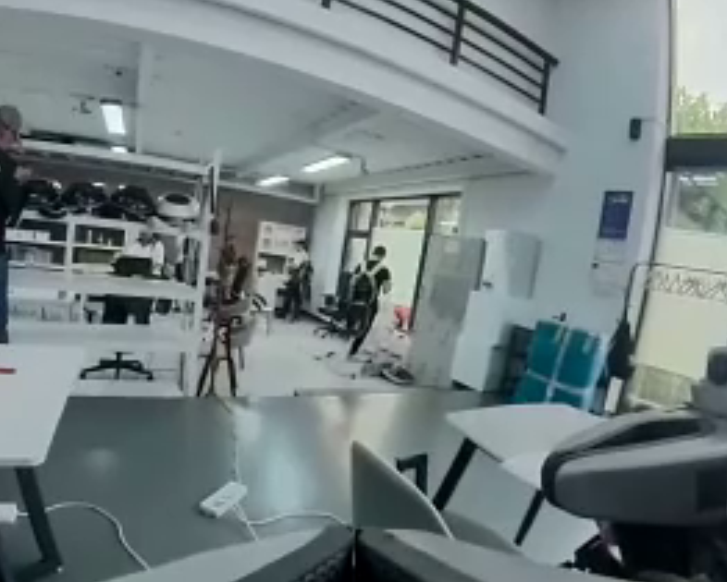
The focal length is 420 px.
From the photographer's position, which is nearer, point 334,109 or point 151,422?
point 151,422

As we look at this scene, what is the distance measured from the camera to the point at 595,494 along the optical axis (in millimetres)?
151

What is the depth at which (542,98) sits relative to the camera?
13.934 feet

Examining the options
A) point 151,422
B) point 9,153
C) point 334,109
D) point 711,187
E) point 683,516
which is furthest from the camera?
point 334,109

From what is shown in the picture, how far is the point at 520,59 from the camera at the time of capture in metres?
3.993

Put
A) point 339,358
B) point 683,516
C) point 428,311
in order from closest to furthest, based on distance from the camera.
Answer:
point 683,516 < point 428,311 < point 339,358

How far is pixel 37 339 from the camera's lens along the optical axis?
2.429 meters

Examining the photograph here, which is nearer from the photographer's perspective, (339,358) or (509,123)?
(509,123)

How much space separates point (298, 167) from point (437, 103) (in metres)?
2.767

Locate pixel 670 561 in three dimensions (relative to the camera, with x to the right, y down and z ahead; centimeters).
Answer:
(16.4, 14.0, 16.9)

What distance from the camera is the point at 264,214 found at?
243.09 inches

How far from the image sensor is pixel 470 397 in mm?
3875

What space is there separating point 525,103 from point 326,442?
3892 mm

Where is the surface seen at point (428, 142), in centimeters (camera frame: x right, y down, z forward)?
(77.7, -177.3, 487.6)

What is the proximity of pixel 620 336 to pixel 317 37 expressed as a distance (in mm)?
3399

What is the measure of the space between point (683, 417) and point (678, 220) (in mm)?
4300

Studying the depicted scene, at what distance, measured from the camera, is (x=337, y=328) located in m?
6.321

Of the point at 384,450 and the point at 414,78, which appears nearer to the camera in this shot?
the point at 384,450

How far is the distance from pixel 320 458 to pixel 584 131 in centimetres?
401.2

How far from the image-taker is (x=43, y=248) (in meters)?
6.038

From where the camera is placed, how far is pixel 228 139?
5.442m

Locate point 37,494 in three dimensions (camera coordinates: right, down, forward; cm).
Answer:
(-96.9, 59.5, 96.4)

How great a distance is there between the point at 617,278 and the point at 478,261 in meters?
1.434
